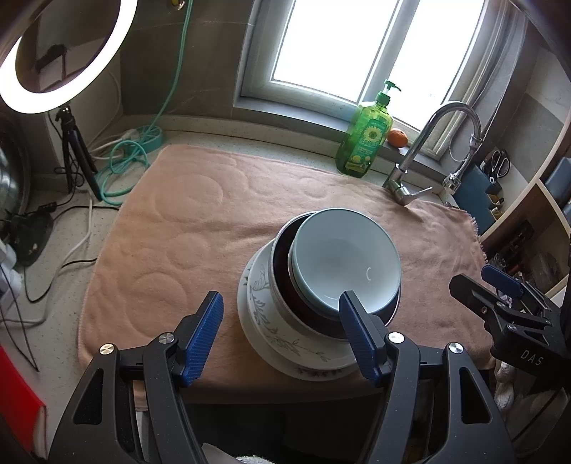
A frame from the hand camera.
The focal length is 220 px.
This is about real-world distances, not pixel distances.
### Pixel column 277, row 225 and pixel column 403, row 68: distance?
About 0.700 m.

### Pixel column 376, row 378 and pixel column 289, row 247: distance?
About 0.150 m.

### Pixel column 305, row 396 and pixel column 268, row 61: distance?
About 0.759 m.

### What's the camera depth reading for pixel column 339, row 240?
It's roughly 0.223 m from the lens.

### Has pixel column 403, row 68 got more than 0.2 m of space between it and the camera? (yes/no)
Yes.

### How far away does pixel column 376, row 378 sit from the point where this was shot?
0.062 m or so.

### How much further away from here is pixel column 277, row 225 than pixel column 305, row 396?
It's 0.127 m farther away.

